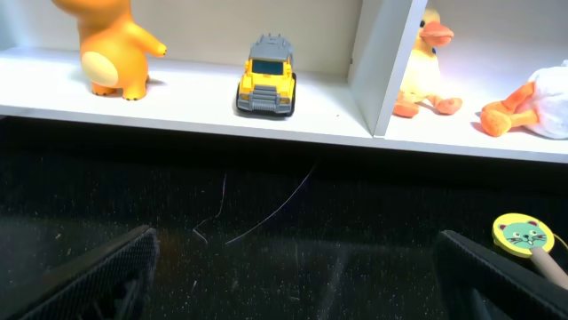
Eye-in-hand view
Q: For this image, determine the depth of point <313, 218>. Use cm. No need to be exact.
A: About 33 centimetres
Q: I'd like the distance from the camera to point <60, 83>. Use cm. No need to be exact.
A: About 35 centimetres
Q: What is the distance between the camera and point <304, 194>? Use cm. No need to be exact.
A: About 36 centimetres
